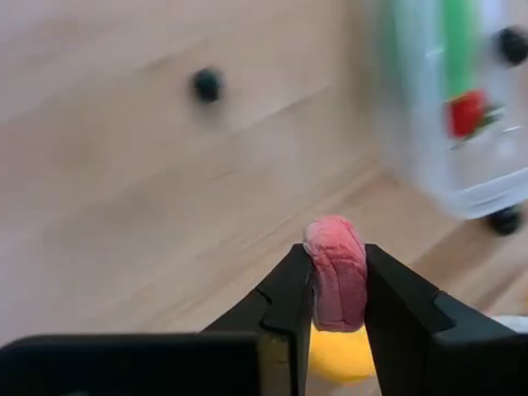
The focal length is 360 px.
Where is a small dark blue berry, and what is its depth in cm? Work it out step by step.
Position in the image: (208, 77)
Opposite edges: (207, 68), (207, 102)
Span in the image = 102 - 68 = 34 px
True span ~ 1.6 cm
Distance = focal length * true span / span in the image = 360 * 1.6 / 34 = 16.9 cm
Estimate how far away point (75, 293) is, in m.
0.164
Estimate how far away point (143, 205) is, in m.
0.172
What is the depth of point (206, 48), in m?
0.173
